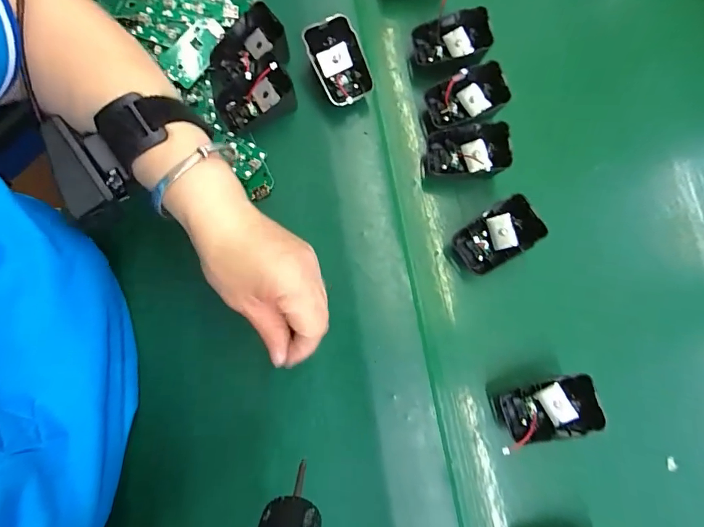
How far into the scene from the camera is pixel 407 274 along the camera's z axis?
1.143 feet

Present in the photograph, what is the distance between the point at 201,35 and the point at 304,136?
129 mm

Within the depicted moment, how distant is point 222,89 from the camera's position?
0.364 metres

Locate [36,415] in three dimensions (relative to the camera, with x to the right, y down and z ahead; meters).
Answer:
(-0.180, 0.087, 0.230)

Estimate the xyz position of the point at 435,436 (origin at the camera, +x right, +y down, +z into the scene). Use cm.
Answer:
(6.9, 14.3, 33.1)

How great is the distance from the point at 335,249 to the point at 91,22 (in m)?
0.231

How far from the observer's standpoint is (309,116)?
1.257ft

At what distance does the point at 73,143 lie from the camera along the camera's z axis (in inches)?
10.27

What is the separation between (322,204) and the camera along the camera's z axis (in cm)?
36.7

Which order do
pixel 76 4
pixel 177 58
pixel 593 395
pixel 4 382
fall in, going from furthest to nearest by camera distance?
pixel 177 58
pixel 593 395
pixel 76 4
pixel 4 382

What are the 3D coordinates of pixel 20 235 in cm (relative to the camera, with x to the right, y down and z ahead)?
(-19.5, -1.7, 23.7)

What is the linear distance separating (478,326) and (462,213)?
0.957ft

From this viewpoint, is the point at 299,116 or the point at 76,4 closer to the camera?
the point at 76,4

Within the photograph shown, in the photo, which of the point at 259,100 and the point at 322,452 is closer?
the point at 322,452

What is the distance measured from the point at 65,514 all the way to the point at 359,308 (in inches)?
9.10

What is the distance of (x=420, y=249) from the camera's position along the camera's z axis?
35.9 centimetres

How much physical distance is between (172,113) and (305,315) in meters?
0.153

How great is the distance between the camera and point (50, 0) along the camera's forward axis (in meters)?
0.250

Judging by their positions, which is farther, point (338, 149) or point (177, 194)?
point (338, 149)

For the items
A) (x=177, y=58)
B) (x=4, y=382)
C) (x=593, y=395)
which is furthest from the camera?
(x=177, y=58)

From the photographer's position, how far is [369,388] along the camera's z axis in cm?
33.4

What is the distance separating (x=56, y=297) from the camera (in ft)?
0.838

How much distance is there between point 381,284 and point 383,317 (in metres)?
0.028
